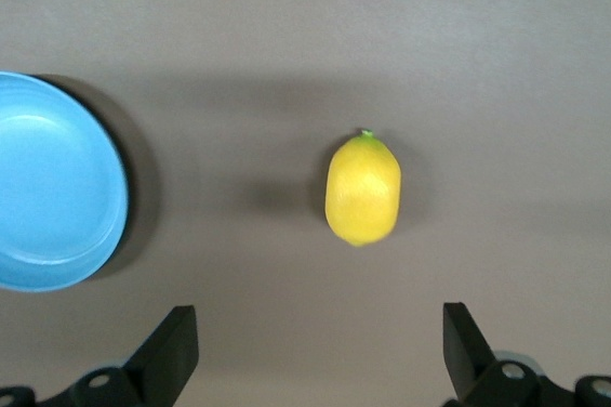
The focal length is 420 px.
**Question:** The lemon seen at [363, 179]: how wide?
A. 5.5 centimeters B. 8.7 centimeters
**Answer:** A. 5.5 centimeters

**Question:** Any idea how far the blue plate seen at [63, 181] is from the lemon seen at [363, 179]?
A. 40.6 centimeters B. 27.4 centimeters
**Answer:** B. 27.4 centimeters

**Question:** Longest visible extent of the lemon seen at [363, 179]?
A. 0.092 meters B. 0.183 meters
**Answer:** A. 0.092 meters

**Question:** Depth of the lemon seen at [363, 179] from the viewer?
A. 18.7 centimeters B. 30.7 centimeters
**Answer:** B. 30.7 centimeters

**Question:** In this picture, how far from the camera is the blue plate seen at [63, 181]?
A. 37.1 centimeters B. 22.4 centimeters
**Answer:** A. 37.1 centimeters

